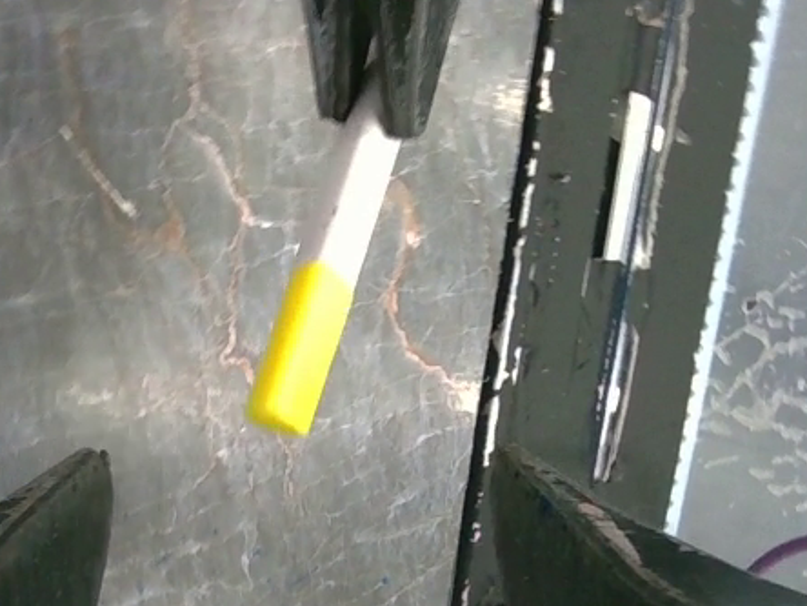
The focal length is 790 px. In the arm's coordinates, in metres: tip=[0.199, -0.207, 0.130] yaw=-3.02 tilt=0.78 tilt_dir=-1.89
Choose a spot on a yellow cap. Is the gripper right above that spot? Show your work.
Yellow cap: at (300, 348)
Spot straight below the gripper: (158, 358)
Offset right in the image ≈ -0.002 m
Offset up in the image ≈ 0.023 m
Image right, in the arm's axes = (cos(yaw), sin(yaw)) = (cos(-3.02), sin(-3.02)) = (-0.993, -0.121)
Image up, in the arm's axes = (-sin(yaw), cos(yaw)) = (0.121, -0.993)
Move = offset right × image right + offset up × image up = -0.002 × (-0.993, -0.121) + 0.023 × (0.121, -0.993) = (0.005, -0.023) m
New position = tip + move = (0.199, -0.207) + (0.005, -0.023) = (0.204, -0.230) m
Distance to move = √(0.005² + (-0.023)²) = 0.024 m
Lined up (within 0.02 m)? 0.024 ≥ 0.02, so no
